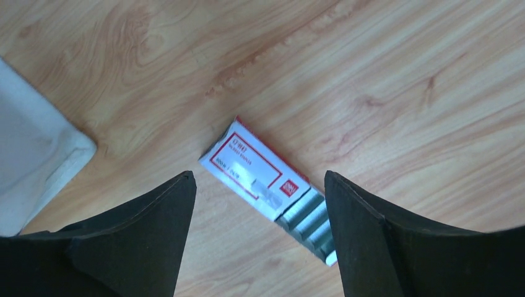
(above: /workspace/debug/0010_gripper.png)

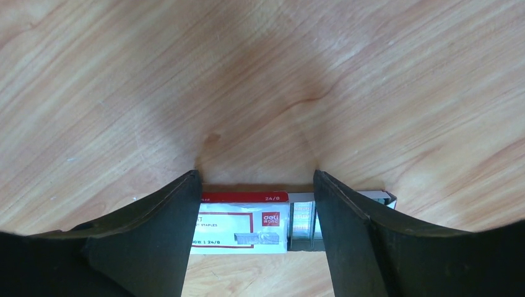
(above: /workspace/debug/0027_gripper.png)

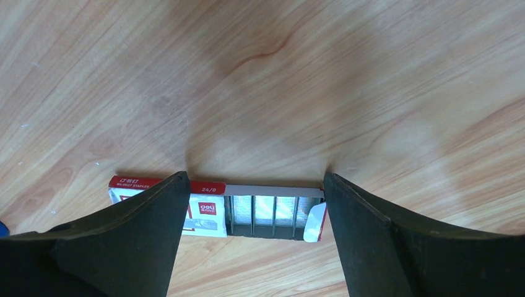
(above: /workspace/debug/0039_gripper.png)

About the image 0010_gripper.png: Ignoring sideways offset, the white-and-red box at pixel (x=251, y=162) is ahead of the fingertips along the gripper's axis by 2.4 cm.
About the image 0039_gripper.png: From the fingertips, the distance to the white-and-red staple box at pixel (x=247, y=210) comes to 2.4 cm.
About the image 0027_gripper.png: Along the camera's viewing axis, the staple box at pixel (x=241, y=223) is 15.2 cm out.
